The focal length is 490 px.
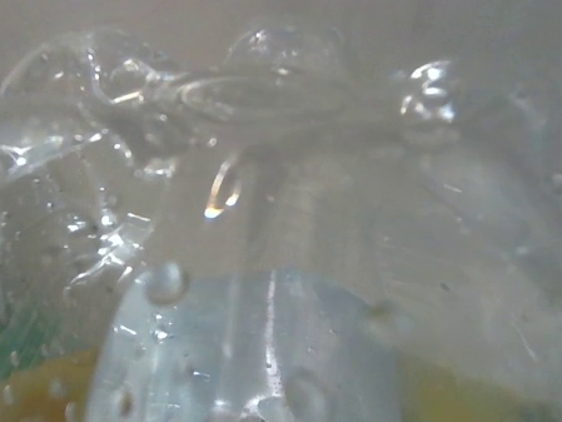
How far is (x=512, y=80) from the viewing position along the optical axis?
0.111m

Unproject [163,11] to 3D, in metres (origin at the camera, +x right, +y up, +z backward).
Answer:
(-0.036, 0.061, -0.144)

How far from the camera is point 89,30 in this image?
16.4 cm

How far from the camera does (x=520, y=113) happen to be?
0.117 metres

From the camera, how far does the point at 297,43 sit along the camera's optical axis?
0.129 m

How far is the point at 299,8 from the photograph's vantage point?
0.404ft

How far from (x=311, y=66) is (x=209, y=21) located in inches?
1.31

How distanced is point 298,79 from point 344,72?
0.047 ft

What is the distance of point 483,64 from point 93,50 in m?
0.127

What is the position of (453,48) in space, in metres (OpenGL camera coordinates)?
(0.039, 0.037, -0.112)

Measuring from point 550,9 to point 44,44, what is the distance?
0.167 metres

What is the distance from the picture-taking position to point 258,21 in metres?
0.131

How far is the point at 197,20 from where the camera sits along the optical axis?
140mm

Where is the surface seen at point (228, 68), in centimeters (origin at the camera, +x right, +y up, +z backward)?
(-1.6, 4.3, -14.5)

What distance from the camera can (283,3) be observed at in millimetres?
124

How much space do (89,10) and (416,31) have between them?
4.30 inches

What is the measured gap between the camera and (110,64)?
168mm

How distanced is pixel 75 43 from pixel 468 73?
0.436ft
